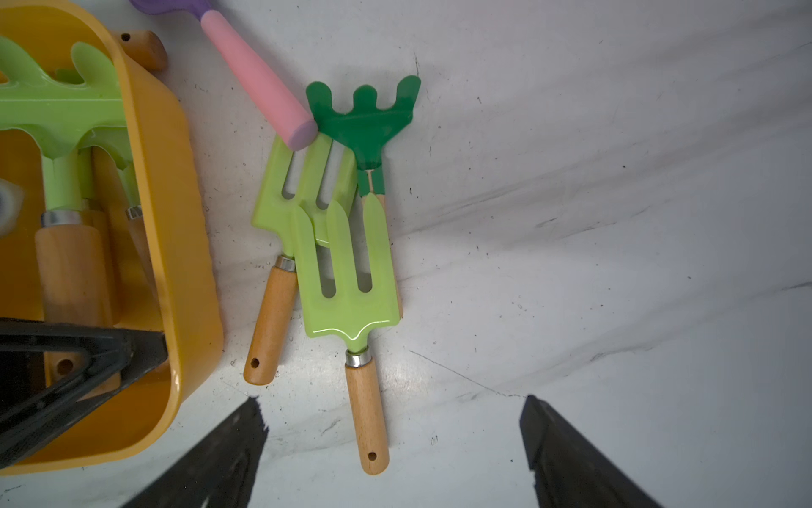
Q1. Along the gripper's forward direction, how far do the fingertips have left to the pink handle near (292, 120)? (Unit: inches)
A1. 6

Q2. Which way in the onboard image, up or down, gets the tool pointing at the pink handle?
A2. up

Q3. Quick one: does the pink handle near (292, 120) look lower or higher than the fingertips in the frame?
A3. higher

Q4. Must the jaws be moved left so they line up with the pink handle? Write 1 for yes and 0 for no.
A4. 1

